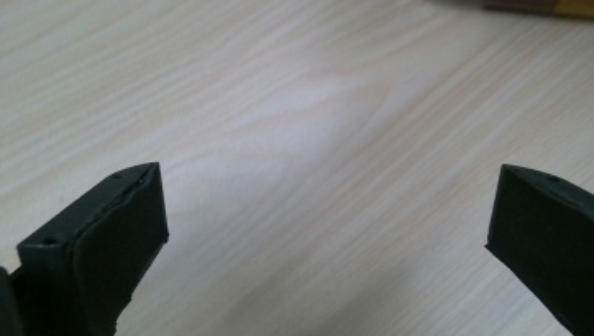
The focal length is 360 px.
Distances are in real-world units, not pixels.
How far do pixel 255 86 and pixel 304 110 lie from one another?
0.027 meters

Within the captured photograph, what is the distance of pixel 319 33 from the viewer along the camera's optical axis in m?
0.179

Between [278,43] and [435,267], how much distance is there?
12.4 centimetres

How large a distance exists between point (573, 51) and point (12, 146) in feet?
0.870

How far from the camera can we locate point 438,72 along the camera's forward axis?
16.8cm

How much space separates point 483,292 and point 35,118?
0.658 ft

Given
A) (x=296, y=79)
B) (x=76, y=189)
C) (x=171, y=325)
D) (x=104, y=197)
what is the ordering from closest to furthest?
1. (x=104, y=197)
2. (x=171, y=325)
3. (x=76, y=189)
4. (x=296, y=79)

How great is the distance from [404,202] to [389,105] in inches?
1.81

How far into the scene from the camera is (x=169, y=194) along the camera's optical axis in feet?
0.475

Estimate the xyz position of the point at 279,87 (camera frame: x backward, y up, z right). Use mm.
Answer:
(-165, 38, -8)

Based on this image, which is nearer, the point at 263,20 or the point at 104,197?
the point at 104,197

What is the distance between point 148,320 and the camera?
4.95 inches

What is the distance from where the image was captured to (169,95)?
164mm

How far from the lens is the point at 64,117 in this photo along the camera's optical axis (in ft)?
0.526

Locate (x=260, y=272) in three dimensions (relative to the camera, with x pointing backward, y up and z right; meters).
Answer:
(-0.132, -0.039, -0.014)

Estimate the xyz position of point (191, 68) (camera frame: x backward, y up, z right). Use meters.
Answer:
(-0.171, 0.048, -0.051)

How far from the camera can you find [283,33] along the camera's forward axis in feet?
0.588

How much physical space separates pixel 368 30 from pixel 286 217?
0.346 ft

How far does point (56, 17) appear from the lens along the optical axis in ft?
0.611

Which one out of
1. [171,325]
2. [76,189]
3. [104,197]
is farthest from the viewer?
[76,189]

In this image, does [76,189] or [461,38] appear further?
[461,38]

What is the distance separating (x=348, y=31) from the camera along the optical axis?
179mm

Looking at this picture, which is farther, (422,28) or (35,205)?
(422,28)
